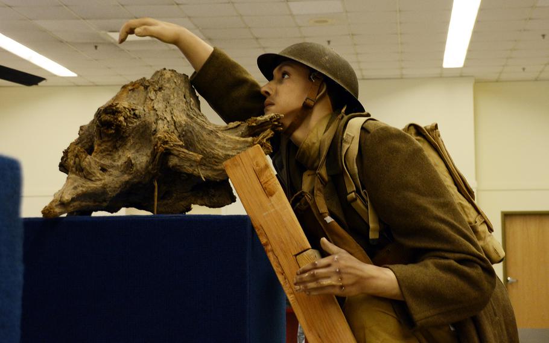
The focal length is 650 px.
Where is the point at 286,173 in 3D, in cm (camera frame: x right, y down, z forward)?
(4, 0, 202)

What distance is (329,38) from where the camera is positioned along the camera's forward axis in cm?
984

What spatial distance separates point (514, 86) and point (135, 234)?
11.9 metres

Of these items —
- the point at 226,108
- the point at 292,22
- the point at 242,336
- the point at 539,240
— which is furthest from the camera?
the point at 539,240

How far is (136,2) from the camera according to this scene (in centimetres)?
833

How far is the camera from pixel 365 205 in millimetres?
1736

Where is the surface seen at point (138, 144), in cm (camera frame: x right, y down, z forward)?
(-39, -8, 186)

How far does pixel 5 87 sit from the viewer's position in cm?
1357

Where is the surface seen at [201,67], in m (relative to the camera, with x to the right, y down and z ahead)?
(-0.24, -0.35, 2.17)

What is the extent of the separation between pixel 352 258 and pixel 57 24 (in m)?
8.67

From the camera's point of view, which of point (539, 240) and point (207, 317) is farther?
point (539, 240)

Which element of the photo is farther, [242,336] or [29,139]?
[29,139]

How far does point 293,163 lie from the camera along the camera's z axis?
200 cm

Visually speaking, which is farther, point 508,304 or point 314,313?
point 508,304

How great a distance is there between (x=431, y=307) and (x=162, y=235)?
26.8 inches

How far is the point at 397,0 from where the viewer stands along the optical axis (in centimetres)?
821

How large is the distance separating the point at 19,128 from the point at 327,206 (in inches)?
511

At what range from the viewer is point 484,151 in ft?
40.4

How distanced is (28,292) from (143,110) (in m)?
0.58

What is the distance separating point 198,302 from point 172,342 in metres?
0.11

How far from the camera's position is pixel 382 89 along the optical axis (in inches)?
487

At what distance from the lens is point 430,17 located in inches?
347

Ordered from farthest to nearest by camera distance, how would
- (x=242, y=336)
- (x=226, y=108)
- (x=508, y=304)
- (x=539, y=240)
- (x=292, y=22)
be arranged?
(x=539, y=240), (x=292, y=22), (x=226, y=108), (x=508, y=304), (x=242, y=336)
